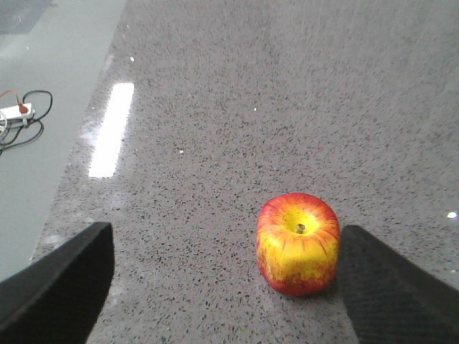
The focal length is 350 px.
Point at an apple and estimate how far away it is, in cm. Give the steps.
Position in the image: (298, 226)
Endpoints: (298, 192), (298, 295)
Apparent span = 295 - 192 = 103 px
True span ≈ 7.9 cm
Depth = focal length × true span / apparent span = 350 × 7.9 / 103 = 26.8 cm
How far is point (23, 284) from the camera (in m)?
0.078
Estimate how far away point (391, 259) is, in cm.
9.4
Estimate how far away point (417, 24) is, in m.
0.561
